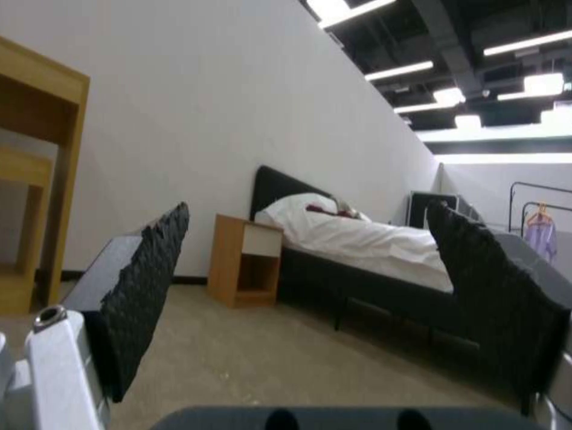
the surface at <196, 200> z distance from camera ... 6.9 ft.
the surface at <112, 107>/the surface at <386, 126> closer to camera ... The surface at <112, 107>.
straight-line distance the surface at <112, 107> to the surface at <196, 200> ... 2.2 ft.
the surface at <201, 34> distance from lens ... 6.6 ft.
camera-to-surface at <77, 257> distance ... 5.2 ft.
